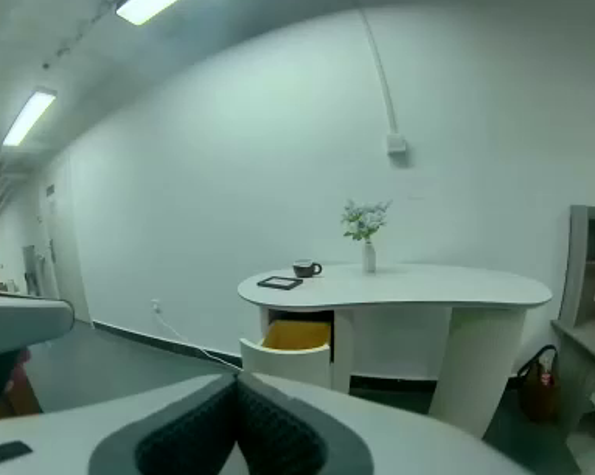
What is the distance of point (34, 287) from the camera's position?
6.741 feet

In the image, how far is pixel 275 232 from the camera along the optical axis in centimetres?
134.8

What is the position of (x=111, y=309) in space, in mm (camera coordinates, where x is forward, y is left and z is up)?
(1800, 1846, -717)

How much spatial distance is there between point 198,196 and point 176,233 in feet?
1.07

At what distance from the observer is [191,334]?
156.4cm

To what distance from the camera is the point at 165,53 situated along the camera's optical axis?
140.1cm

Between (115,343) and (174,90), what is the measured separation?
2289 mm

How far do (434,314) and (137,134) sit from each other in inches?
92.58

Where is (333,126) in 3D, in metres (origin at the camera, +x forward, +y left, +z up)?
(1.231, -0.204, 0.586)

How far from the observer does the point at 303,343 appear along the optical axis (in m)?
0.87

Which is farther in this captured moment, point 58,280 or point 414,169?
point 58,280

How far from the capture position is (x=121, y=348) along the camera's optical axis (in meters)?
1.58

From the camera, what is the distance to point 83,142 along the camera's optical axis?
1.70 m

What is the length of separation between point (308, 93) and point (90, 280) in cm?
262.8

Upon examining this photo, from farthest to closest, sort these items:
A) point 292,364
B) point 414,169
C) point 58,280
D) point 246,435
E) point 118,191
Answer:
point 58,280 → point 118,191 → point 414,169 → point 292,364 → point 246,435

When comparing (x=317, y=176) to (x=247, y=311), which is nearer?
(x=317, y=176)

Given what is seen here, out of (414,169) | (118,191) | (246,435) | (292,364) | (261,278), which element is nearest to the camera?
(246,435)

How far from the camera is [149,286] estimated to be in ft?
5.30

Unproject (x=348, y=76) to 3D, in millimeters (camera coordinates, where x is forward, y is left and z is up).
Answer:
(1187, -310, 863)

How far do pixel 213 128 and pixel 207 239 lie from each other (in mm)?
730

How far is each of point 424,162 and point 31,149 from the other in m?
3.89

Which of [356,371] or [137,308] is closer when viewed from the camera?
[356,371]

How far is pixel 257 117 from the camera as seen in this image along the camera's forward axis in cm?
131.0
